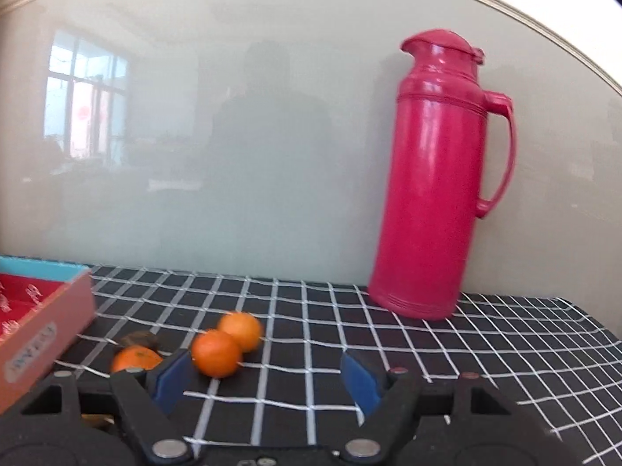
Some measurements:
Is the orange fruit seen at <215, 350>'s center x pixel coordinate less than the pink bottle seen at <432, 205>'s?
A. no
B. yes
B
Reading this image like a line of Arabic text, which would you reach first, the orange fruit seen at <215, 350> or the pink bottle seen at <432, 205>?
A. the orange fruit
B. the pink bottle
B
